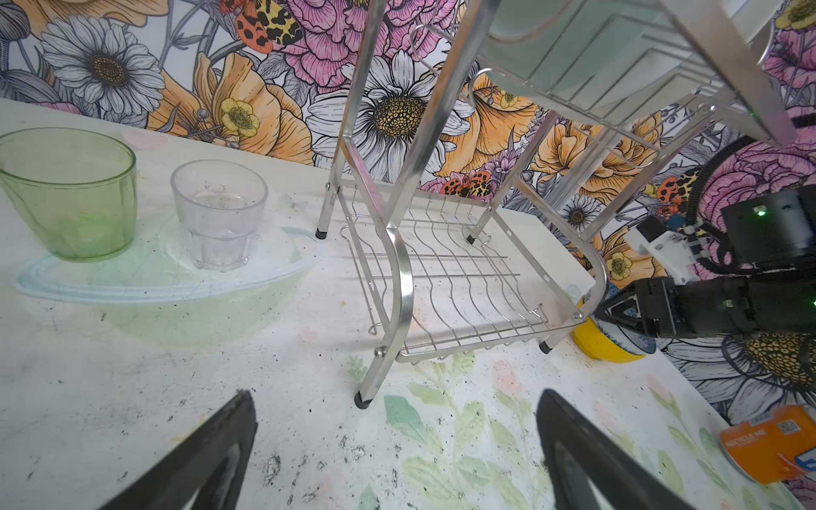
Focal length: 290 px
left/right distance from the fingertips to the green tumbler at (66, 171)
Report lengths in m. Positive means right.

-0.304

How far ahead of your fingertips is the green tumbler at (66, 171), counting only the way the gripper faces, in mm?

209

